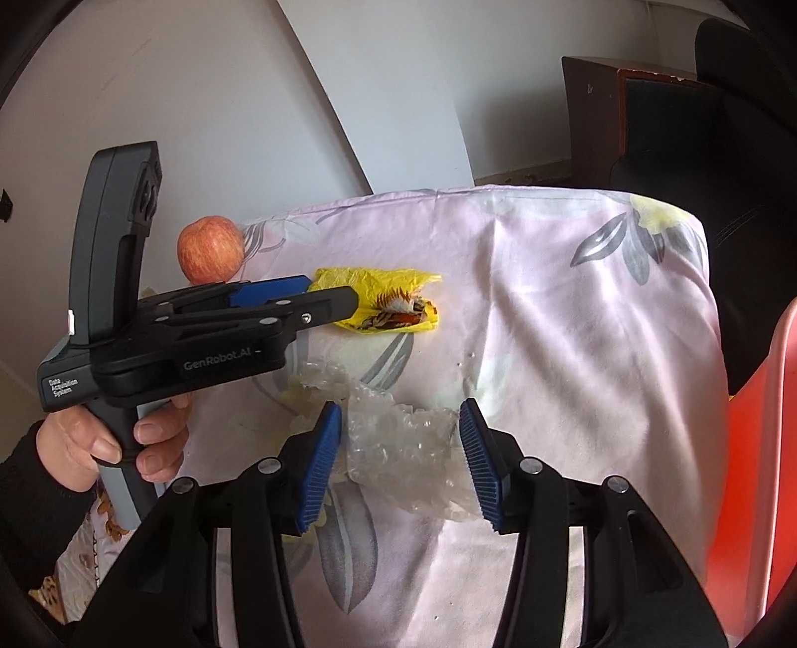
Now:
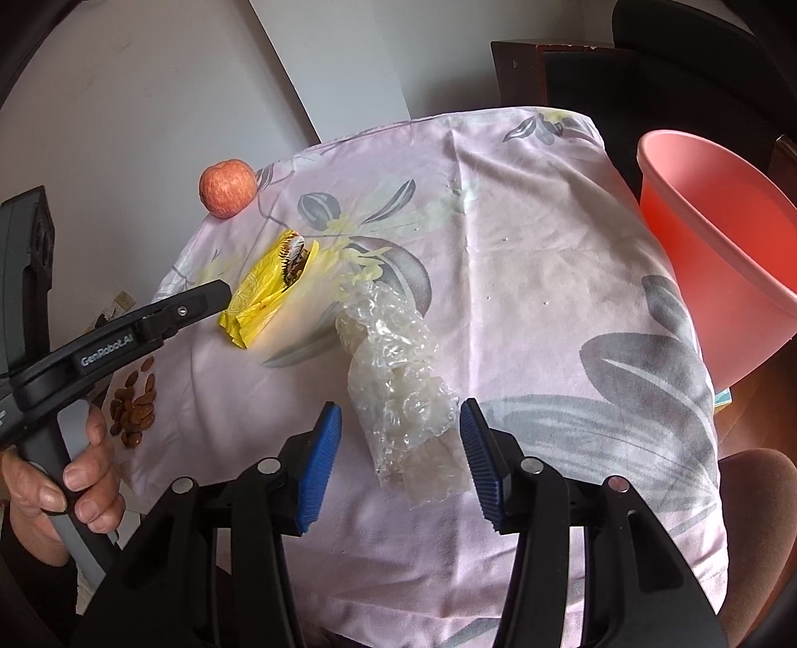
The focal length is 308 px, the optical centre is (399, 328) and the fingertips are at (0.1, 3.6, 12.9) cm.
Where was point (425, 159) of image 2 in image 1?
[442, 282]
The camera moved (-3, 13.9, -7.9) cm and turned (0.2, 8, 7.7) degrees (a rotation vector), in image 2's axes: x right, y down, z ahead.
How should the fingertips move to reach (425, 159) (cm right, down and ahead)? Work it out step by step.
Match in image 1: (442, 282)
Lens distortion: too large to triangulate
Depth ~ 27.5 cm
Right of the camera ~ 2.5 cm
Down from the camera ~ -16.9 cm
From the fingertips = (right, down, depth) - fingertips = (2.5, -16.9, 27.5) - (0.1, 3.6, 12.9) = (2.4, -20.5, 14.6) cm
Is that point where the fingertips would close? no
